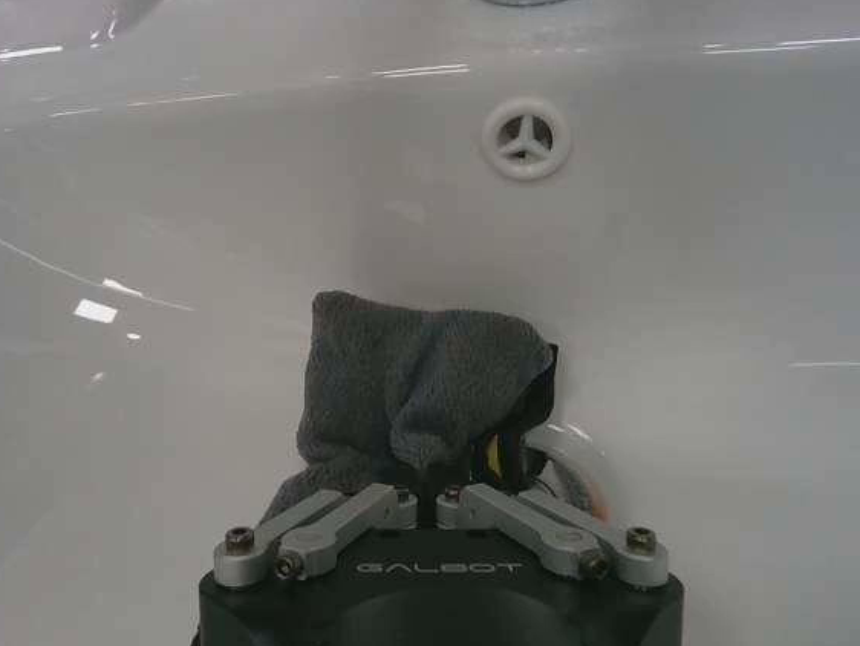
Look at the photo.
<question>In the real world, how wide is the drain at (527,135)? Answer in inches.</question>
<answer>About 1.1 inches.</answer>
